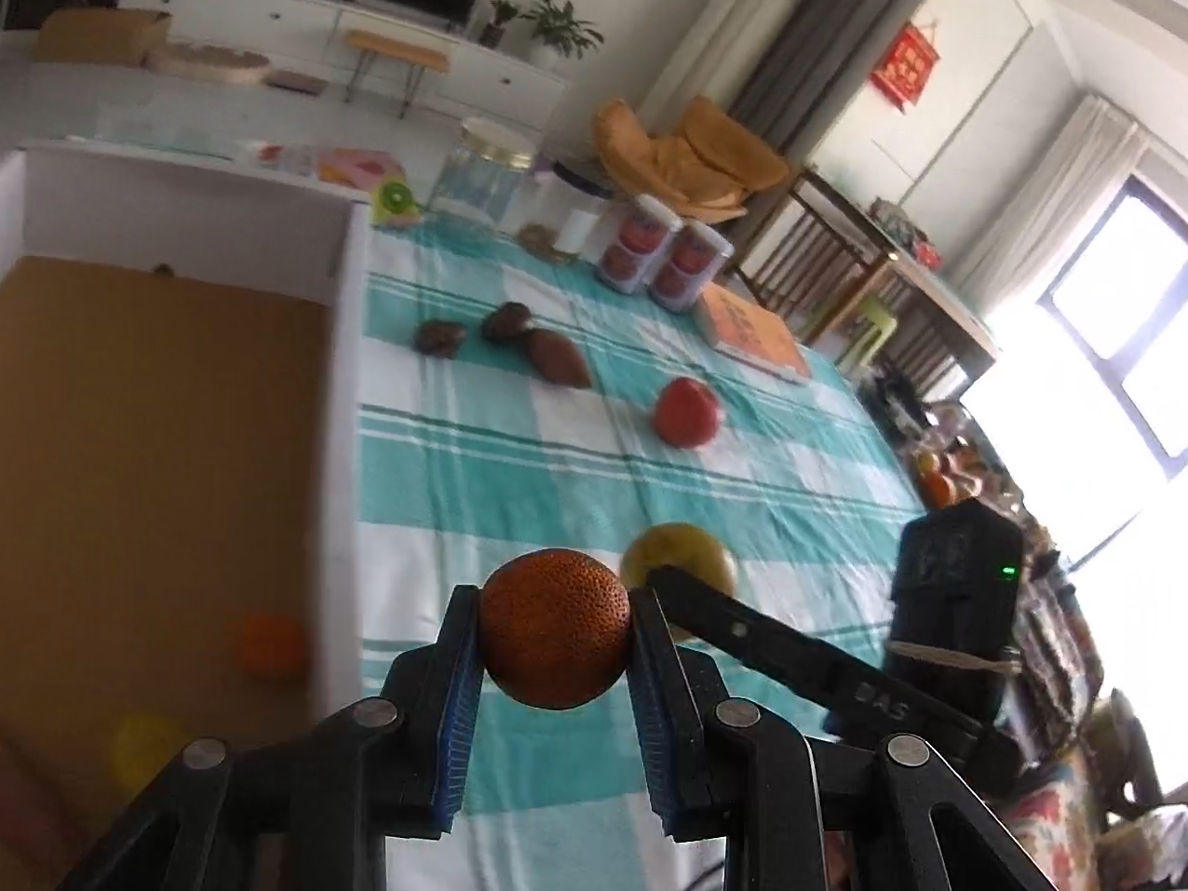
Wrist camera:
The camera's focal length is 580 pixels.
> For the orange book and the red apple to be equally far from the camera by moving only the red apple, should the red apple go away from the camera or toward the camera?
away from the camera
> Excluding the object nearer the left edge of the view, which one remains, the red apple or the yellow round fruit seen at (145, 740)?
the red apple
> In the camera's view, which way would the yellow round fruit seen at (145, 740) need to slide to line up with the orange book: right or left?
right
> To touch the yellow round fruit seen at (145, 740), would the camera have to travel farther than the red apple is from it?
no
> Turn the image a quarter turn counterclockwise. Which of the orange book or the yellow round fruit seen at (145, 740) would then be further left?
the orange book
